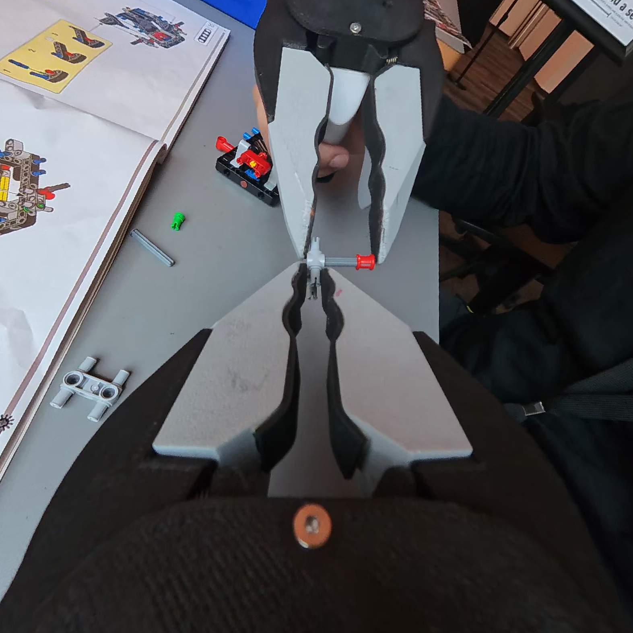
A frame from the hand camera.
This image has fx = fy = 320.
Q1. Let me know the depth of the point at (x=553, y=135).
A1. 32.8cm

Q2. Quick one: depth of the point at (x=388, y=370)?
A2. 8.3cm

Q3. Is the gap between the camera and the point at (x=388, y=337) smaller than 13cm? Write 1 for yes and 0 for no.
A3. 1

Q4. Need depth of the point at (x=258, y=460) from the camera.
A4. 7.2cm

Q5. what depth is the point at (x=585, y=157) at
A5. 31.1cm

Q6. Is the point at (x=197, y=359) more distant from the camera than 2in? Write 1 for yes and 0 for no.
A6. 1

